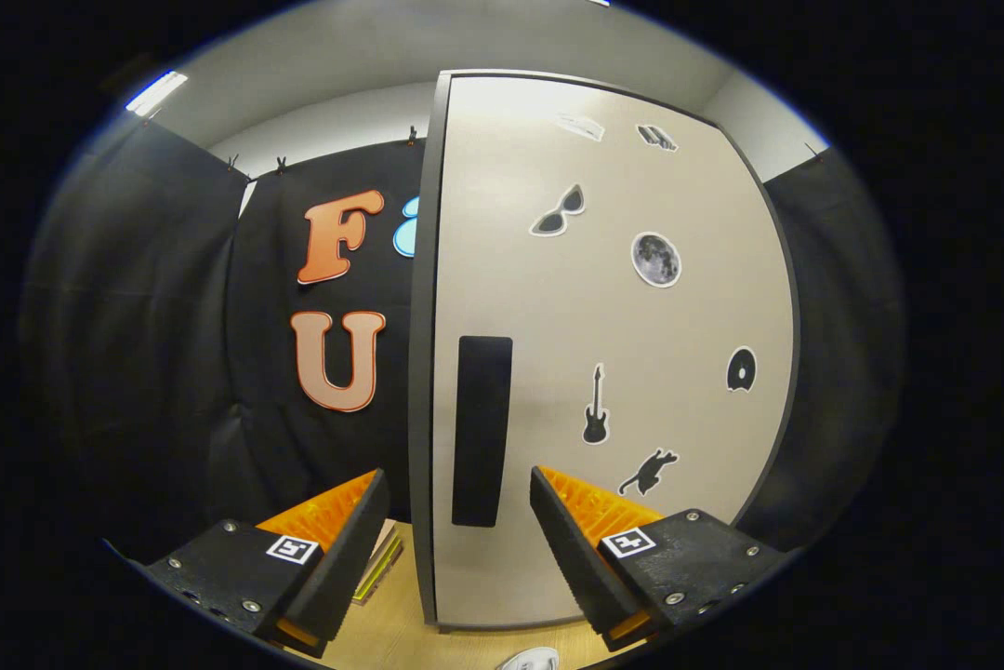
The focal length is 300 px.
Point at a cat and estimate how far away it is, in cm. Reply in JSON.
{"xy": [649, 471], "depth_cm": 18.6}
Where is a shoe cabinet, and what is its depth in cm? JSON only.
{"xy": [601, 372], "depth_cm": 18.8}
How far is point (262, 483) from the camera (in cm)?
82.7
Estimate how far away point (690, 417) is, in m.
0.18
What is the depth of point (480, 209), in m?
0.19
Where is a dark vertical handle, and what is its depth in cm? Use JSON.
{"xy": [482, 431], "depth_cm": 17.0}
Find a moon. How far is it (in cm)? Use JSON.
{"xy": [655, 259], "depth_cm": 18.2}
